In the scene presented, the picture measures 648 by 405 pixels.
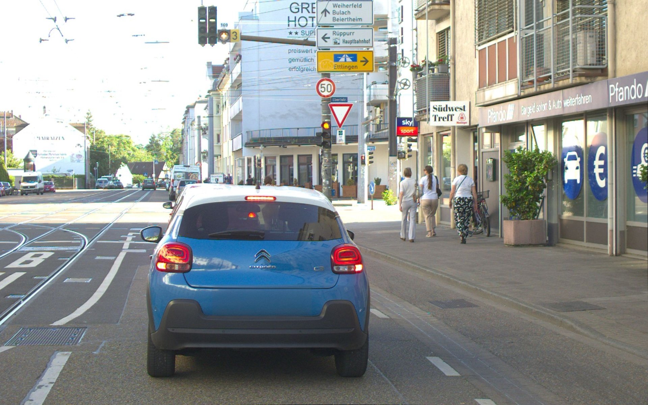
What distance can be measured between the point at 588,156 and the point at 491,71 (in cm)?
473

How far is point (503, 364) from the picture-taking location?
33.0 feet

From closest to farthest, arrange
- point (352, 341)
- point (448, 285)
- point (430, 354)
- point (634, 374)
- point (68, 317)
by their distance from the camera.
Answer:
point (352, 341)
point (634, 374)
point (430, 354)
point (68, 317)
point (448, 285)

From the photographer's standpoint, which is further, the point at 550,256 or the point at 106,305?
the point at 550,256

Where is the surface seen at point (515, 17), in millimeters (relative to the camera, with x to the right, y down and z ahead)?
(3907, -3623, 23288)

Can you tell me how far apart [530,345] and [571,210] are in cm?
1163

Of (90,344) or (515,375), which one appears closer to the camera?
(515,375)

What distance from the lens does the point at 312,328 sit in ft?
27.1

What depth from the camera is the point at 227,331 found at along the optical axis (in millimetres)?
8167

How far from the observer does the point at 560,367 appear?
9.70 meters

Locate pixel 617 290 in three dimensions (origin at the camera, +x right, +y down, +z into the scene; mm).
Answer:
(3732, 1152, 14613)

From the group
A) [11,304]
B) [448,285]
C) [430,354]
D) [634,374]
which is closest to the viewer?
[634,374]

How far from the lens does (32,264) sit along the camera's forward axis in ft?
68.0

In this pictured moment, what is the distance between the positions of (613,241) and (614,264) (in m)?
2.15

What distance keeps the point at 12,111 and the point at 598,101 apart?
58474 mm

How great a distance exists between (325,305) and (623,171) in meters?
12.1

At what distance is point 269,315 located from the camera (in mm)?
8252

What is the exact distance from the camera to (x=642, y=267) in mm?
17347

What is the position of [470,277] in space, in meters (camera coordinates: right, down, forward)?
(2.20, 1.16, 17.13)

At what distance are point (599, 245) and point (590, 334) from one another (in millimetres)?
9587

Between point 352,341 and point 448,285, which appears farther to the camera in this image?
point 448,285

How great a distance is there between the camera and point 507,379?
928 cm

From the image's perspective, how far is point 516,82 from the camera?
76.9ft
